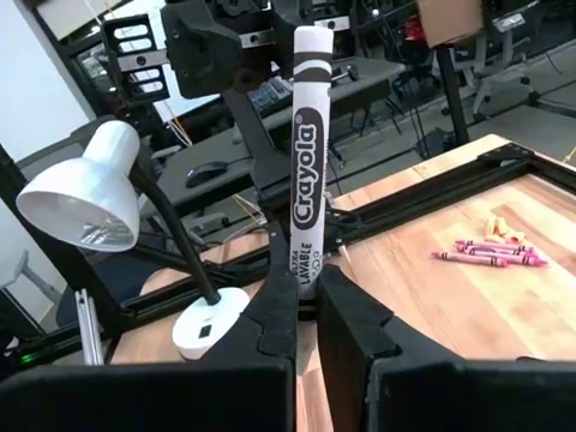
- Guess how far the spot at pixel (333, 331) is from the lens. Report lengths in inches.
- 3.1 in
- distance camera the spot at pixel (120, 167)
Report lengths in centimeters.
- 44.8 cm
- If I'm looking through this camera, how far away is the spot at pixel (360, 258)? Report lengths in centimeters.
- 58.9 cm
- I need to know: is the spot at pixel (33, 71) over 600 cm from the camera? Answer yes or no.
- no
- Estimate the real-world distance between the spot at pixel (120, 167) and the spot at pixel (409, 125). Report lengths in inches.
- 129.4 in
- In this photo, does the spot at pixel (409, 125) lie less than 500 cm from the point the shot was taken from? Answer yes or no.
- yes
